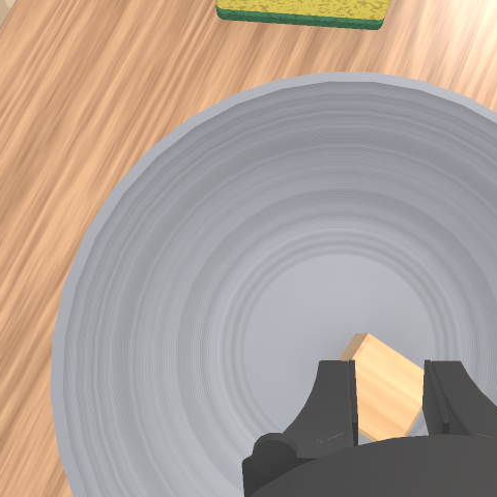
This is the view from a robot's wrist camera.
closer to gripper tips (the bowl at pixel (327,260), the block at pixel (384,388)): the block
